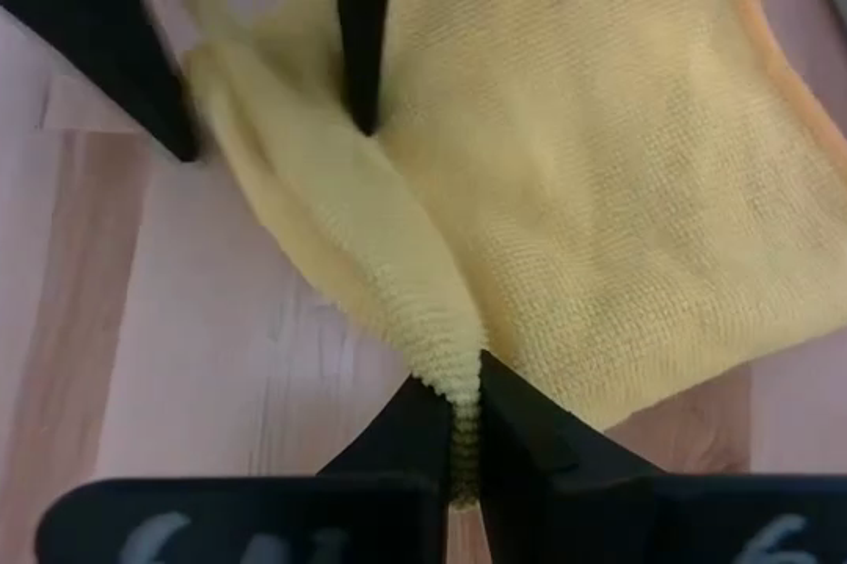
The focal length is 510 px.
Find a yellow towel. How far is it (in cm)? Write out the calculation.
Position in the image: (610, 213)
Opposite edges: (294, 259), (781, 55)
Apparent span = sqrt((781 - 294)^2 + (259 - 55)^2) = 528 px
Physical span: about 14.5 cm
Distance from the camera = focal length * physical span / apparent span = 510 * 14.5 / 528 = 14.0 cm
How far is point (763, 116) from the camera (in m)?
0.138
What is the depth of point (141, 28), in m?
0.126
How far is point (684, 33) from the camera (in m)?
0.142
